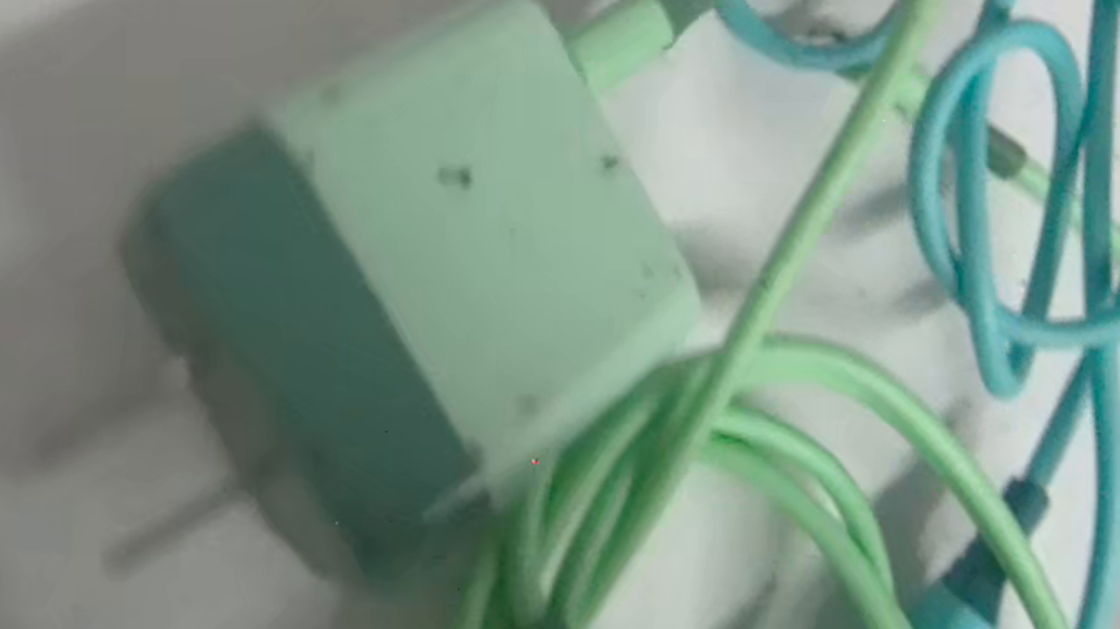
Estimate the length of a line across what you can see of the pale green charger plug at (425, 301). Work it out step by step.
Real span ≈ 3.8 cm
Endpoints: (306, 89), (524, 476)
Apparent span = √((524 - 306)² + (476 - 89)²) = 444 px
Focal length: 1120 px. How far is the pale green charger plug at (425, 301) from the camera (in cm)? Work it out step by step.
Depth = focal length · real span / apparent span = 1120 · 3.8 / 444 = 9.6 cm
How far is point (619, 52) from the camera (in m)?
0.122
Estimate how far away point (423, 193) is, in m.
0.103
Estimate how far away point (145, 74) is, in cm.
11.9
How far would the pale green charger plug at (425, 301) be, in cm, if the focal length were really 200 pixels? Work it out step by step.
Depth = focal length · real span / apparent span = 200 · 3.8 / 444 = 1.7 cm
